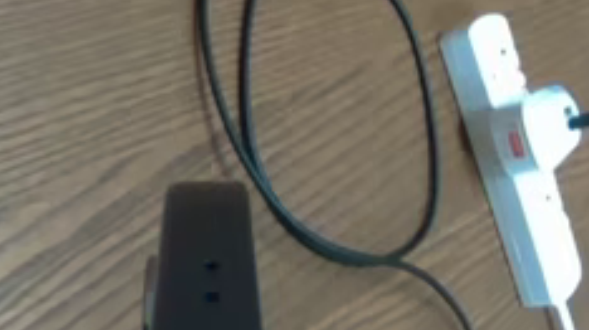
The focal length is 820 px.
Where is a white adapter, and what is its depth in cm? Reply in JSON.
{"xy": [517, 117], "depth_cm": 52.4}
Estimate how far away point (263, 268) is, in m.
0.421
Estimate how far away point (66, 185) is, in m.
0.348
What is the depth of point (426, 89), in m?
0.537
